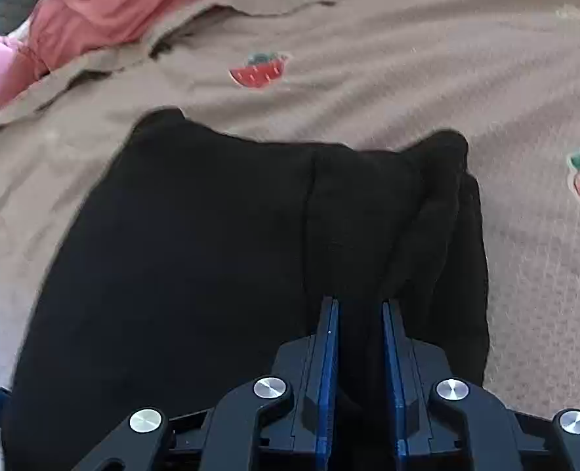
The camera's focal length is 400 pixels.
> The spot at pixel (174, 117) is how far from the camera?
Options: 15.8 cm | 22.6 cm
22.6 cm
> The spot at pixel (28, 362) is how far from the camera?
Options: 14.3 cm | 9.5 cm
14.3 cm
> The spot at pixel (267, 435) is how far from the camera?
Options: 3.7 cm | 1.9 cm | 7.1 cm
7.1 cm
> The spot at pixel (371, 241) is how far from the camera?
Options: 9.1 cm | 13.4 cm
13.4 cm
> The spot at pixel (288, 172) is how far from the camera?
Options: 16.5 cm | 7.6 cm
16.5 cm
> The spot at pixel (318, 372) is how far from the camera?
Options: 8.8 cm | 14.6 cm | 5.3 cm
8.8 cm
